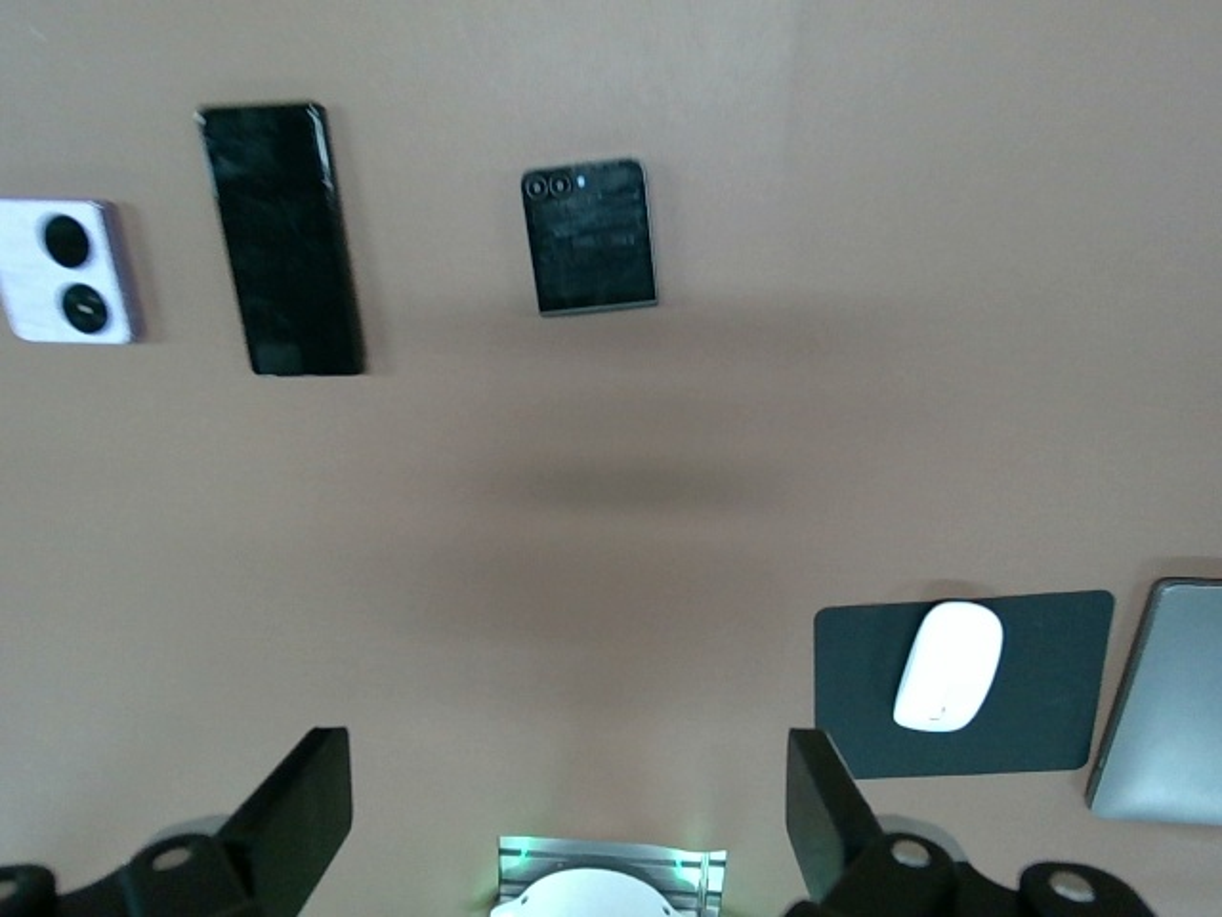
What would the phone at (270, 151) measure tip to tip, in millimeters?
154 mm end to end.
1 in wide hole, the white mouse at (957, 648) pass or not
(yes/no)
No.
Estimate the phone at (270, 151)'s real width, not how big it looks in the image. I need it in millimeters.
That'd be about 71 mm.
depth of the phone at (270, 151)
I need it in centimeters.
41.6 cm.
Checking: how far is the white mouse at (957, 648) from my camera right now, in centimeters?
Roughly 51.0 cm from the viewpoint.
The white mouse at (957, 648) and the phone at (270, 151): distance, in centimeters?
About 53.7 cm.
